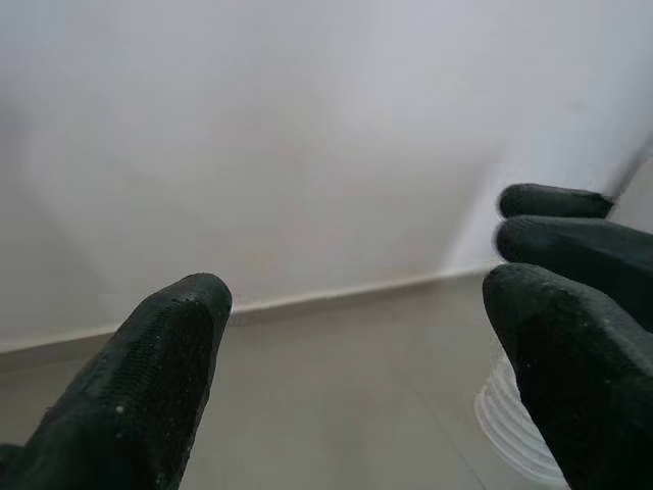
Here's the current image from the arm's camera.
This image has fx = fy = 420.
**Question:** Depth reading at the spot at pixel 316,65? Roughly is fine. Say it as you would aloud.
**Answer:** Twenty-nine inches.

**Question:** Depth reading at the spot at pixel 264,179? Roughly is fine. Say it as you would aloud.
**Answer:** Thirty-two inches.

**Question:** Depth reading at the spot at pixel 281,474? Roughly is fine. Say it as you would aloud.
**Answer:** Thirty-two inches.

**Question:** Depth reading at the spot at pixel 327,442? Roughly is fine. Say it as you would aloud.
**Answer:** Thirty-four inches.

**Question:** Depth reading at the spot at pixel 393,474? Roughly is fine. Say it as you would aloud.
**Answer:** Thirty-three inches.

